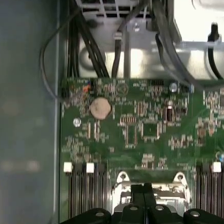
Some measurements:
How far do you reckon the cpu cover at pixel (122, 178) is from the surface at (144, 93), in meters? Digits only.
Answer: 0.085
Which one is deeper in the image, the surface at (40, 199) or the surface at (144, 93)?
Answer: surface at (144, 93)
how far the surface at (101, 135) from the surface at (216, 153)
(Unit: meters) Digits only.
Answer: 0.114
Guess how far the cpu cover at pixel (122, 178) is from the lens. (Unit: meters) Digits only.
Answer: 0.197
